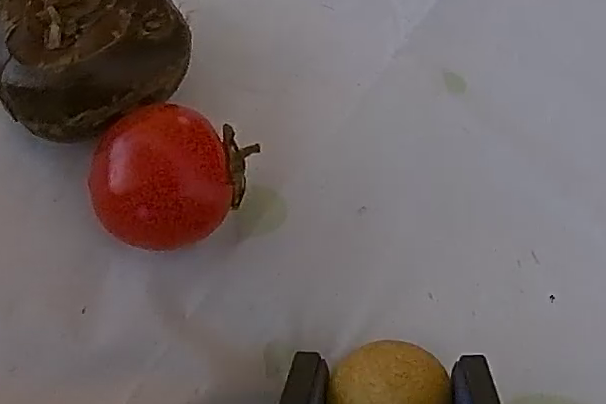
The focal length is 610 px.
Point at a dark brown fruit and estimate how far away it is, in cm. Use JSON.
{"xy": [86, 45], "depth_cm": 10.4}
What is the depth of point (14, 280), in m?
0.105
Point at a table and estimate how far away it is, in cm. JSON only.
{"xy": [501, 71], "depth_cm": 16.7}
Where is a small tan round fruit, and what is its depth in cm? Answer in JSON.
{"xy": [386, 399], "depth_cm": 10.7}
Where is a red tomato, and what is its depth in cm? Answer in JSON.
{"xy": [161, 177], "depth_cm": 10.5}
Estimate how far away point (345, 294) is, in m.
0.129
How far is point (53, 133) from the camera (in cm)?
10.9
